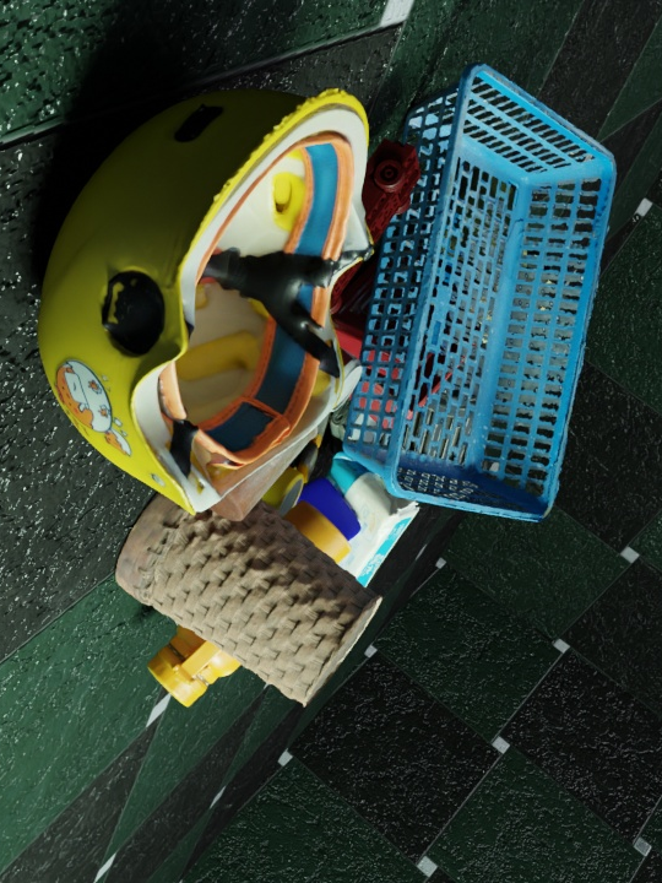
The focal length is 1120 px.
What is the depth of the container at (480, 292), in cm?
102.0
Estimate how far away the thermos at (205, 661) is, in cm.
114.3
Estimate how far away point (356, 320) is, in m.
1.090
